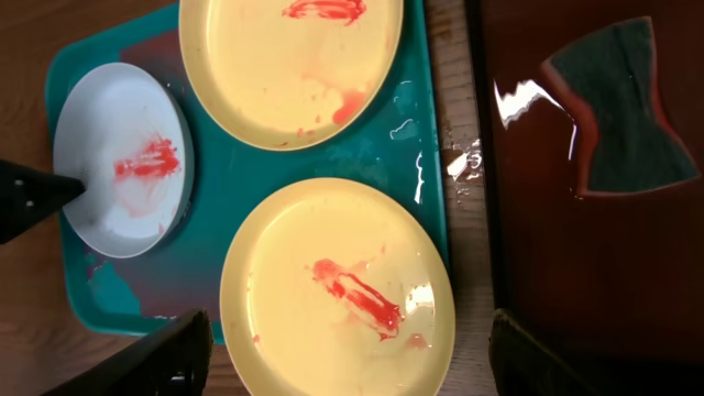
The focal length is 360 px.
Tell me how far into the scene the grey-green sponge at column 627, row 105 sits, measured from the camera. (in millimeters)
~206 millimeters
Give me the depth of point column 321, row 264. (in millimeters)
~278 millimeters
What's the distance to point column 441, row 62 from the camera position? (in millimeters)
~247 millimeters
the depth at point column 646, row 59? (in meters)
~0.201 meters
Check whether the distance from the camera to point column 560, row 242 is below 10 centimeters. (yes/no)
No
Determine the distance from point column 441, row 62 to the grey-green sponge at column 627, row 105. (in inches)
~4.5 inches
